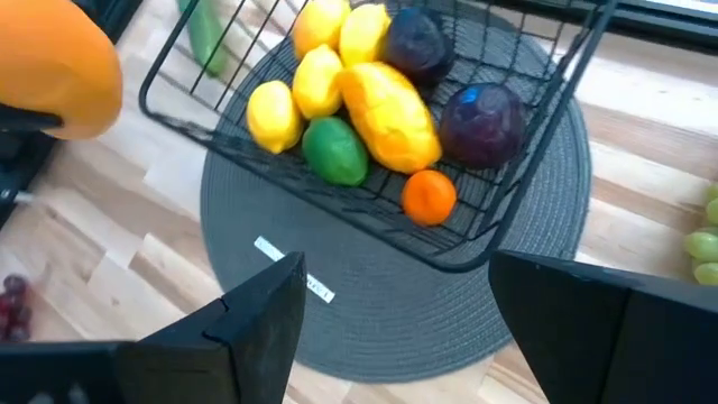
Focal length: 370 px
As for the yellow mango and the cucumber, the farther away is the cucumber.
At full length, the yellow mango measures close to four inches.
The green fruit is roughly two inches across.
